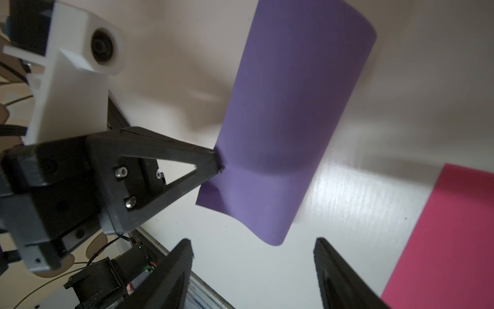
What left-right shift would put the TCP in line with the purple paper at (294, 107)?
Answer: right: 2.7 centimeters
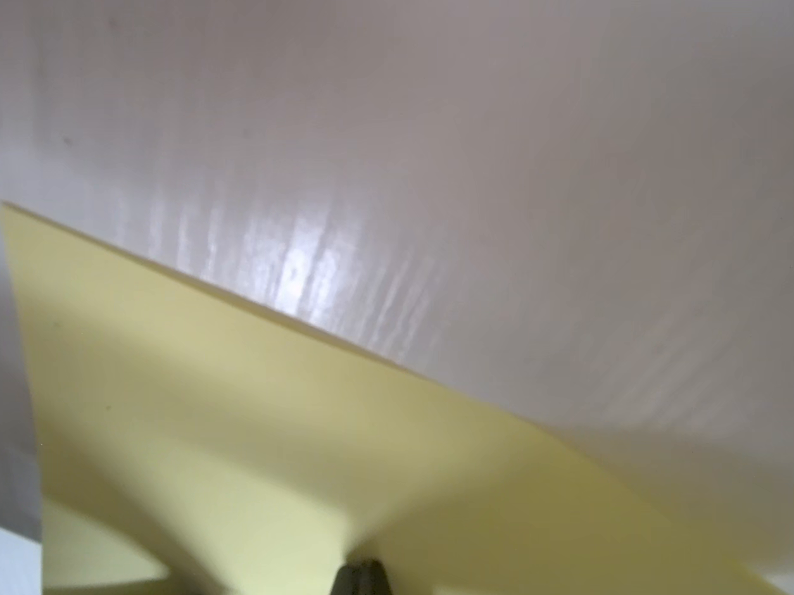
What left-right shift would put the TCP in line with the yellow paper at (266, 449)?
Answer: left: 1.7 centimeters
